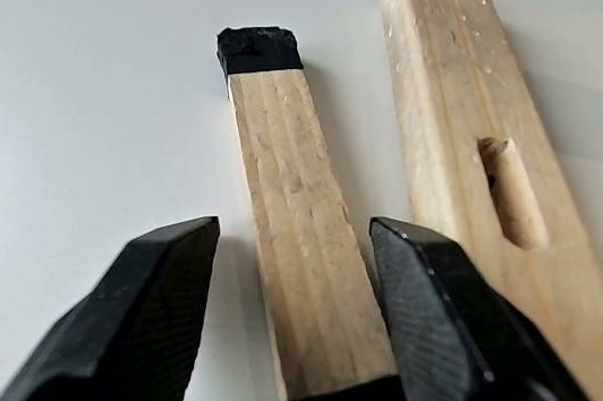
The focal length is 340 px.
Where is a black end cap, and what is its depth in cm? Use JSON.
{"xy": [246, 49], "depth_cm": 12.1}
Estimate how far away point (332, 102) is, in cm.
12.7
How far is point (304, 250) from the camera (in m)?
0.09
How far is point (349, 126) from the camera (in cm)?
12.2
